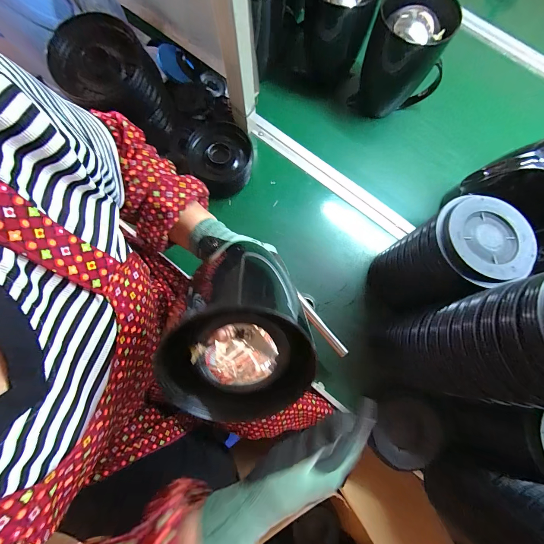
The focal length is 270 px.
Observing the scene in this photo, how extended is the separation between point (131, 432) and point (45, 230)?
13.70 inches

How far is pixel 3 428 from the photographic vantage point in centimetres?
20.0

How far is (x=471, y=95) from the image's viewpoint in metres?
0.619

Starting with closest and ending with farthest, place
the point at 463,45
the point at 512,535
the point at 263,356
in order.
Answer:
the point at 263,356
the point at 512,535
the point at 463,45

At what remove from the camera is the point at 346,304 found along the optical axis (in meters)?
0.532

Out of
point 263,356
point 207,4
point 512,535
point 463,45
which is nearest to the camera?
point 263,356

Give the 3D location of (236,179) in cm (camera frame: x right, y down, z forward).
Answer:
(-6.9, -18.0, 53.1)

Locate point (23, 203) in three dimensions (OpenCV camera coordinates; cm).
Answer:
(-17.5, -4.8, 19.3)

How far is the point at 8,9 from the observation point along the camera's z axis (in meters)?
0.435

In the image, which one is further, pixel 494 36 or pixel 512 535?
pixel 494 36

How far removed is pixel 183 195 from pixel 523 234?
0.430 metres

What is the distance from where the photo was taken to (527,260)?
0.324 metres

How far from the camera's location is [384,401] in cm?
47.5

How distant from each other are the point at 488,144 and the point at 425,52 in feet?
0.866

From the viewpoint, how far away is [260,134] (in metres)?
0.600

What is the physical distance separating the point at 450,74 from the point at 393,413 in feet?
2.332

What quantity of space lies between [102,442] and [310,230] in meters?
0.462

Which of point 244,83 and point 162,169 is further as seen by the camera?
point 244,83

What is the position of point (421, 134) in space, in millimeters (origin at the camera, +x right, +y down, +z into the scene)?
(328, -301, 600)

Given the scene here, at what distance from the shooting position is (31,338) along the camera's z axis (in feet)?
0.693

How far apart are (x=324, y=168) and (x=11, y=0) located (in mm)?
582

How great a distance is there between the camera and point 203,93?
1.944 feet

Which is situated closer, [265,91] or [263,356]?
[263,356]
